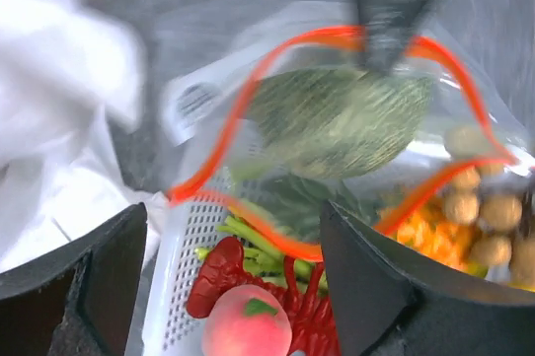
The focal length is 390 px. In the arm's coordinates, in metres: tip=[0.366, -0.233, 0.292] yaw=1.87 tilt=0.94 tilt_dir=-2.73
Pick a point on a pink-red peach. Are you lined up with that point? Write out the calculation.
Pink-red peach: pixel (246, 330)
Where the gripper would land, going straight down: (274, 193)
Gap right in the picture: about -0.015 m
Gap up in the picture: about -0.101 m
Picture right, in the arm's axes = (cos(yaw), sin(yaw)) = (cos(1.87), sin(1.87)) = (-0.295, 0.956)
Picture up, in the arm's axes = (-sin(yaw), cos(yaw)) = (-0.956, -0.295)
Move = gap right * picture right + gap up * picture up = -0.015 * (-0.295, 0.956) + (-0.101) * (-0.956, -0.295) = (0.101, 0.015) m
Target = tip + move = (0.366, -0.233) + (0.101, 0.015) = (0.467, -0.218) m
Distance to move = sqrt(0.101^2 + 0.015^2) = 0.102 m
Lined up (within 0.02 m)? 0.102 >= 0.02, so no
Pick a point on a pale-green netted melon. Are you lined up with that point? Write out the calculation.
Pale-green netted melon: pixel (340, 118)
Where the gripper would land, going straight down: (274, 193)
Gap right in the picture: about 0.045 m
Gap up in the picture: about 0.042 m
Picture right, in the arm's axes = (cos(yaw), sin(yaw)) = (cos(1.87), sin(1.87)) = (-0.295, 0.956)
Picture up, in the arm's axes = (-sin(yaw), cos(yaw)) = (-0.956, -0.295)
Move = gap right * picture right + gap up * picture up = 0.045 * (-0.295, 0.956) + 0.042 * (-0.956, -0.295) = (-0.053, 0.031) m
Target = tip + move = (0.366, -0.233) + (-0.053, 0.031) = (0.313, -0.202) m
Distance to move = sqrt((-0.053)^2 + 0.031^2) = 0.061 m
Lined up (within 0.02 m)? 0.061 >= 0.02, so no
